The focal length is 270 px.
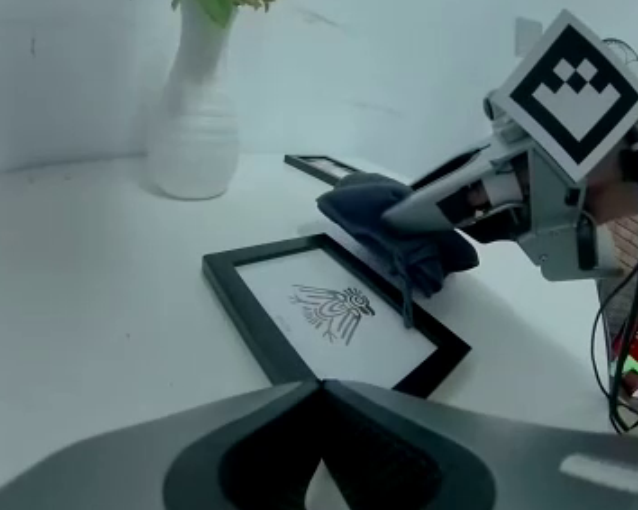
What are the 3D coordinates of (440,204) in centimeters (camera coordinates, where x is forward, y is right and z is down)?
(17.3, 8.2, -3.4)

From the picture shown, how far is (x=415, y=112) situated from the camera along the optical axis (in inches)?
31.02

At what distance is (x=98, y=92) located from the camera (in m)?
0.281

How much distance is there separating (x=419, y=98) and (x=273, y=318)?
0.885 metres

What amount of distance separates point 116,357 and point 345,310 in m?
0.135

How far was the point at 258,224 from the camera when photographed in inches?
10.35

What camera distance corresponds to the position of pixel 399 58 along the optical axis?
62.7 cm

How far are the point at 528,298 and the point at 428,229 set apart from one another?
173mm

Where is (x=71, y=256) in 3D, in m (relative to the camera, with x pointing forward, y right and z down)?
(0.160, -0.184, 0.001)

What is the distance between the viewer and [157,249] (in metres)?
0.194

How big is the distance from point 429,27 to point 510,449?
975 mm

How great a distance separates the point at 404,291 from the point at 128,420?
0.589 feet

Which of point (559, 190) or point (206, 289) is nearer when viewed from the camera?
point (559, 190)

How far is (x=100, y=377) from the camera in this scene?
4.03 inches

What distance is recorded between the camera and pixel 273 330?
14.1 cm

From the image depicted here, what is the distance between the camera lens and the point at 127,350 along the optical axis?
4.70 inches

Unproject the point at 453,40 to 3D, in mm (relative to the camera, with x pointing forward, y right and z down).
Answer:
(736, 464, -739)

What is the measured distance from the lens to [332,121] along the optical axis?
1.944 ft

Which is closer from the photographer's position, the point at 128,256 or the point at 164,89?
the point at 128,256

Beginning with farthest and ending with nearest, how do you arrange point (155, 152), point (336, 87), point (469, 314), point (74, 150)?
point (336, 87) > point (74, 150) > point (155, 152) > point (469, 314)

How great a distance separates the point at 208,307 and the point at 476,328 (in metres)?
0.199

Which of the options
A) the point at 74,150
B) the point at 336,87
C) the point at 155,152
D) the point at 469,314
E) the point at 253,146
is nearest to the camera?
the point at 469,314
